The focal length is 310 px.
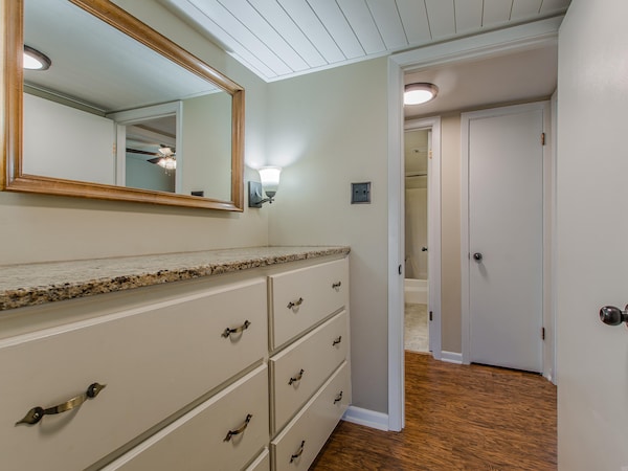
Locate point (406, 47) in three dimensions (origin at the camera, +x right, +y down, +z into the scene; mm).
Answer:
(494, -1002, 1642)

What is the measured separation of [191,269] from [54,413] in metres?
0.35

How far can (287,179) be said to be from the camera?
1929 millimetres

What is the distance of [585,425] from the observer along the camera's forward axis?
1055mm

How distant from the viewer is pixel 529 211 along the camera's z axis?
2.39m

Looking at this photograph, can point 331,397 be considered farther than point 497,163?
No

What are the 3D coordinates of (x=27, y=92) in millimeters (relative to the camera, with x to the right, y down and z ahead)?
(-822, -410, 868)

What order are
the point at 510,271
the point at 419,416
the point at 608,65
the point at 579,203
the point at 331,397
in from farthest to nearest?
the point at 510,271 > the point at 419,416 > the point at 331,397 > the point at 579,203 > the point at 608,65

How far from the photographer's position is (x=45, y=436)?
495 mm

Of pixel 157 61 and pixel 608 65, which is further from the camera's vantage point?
pixel 157 61

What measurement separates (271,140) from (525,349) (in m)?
2.48

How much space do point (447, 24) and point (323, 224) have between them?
1.16m

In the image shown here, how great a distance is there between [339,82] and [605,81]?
121 centimetres

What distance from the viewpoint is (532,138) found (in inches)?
93.9

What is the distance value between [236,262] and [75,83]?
798 millimetres

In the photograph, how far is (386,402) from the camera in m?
1.70

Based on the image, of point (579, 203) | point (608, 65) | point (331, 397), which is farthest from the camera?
point (331, 397)

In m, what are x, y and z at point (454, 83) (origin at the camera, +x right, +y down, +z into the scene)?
(0.97, -1.05, 2.12)

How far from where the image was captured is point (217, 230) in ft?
5.13

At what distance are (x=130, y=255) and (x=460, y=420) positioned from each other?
1.93 metres

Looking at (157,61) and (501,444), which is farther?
(501,444)

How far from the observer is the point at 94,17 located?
3.35 ft

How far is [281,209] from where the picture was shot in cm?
195
